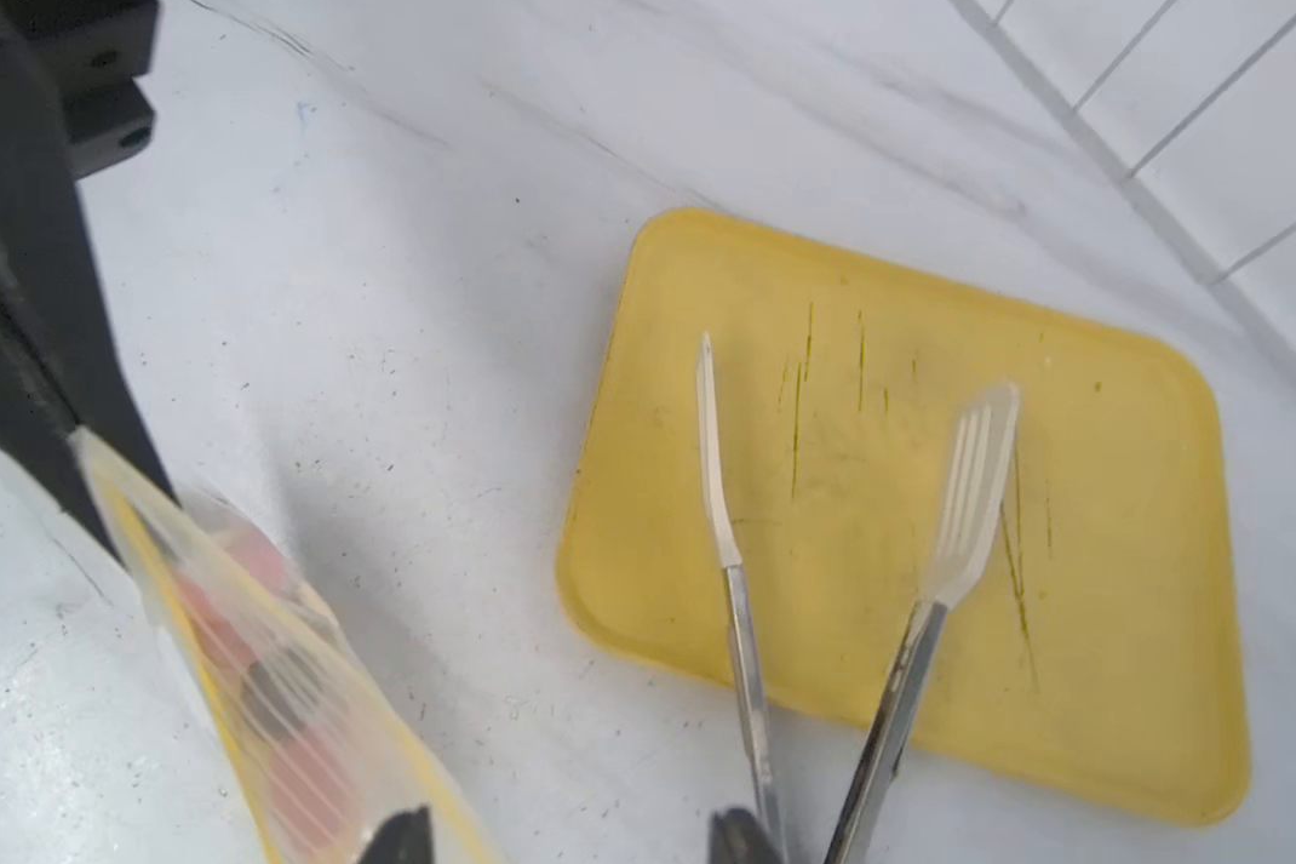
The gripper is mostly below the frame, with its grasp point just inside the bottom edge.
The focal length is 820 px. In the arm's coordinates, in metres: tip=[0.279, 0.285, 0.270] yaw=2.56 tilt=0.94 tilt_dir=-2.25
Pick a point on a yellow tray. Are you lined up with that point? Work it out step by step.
Yellow tray: at (1087, 686)
Going straight down, the gripper lands at: (484, 842)
Offset right in the picture ≈ 0.266 m
Offset up in the picture ≈ 0.060 m
Picture right, in the arm's axes = (cos(yaw), sin(yaw)) = (cos(2.56), sin(2.56)) = (-0.836, 0.549)
Picture up, in the arm's axes = (-sin(yaw), cos(yaw)) = (-0.549, -0.836)
Move = offset right * picture right + offset up * picture up = 0.266 * (-0.836, 0.549) + 0.060 * (-0.549, -0.836) = (-0.255, 0.096) m
Target = tip + move = (0.279, 0.285) + (-0.255, 0.096) = (0.024, 0.381) m
Distance to move = sqrt((-0.255)^2 + 0.096^2) = 0.272 m
Lined up (within 0.02 m)? 0.272 >= 0.02, so no
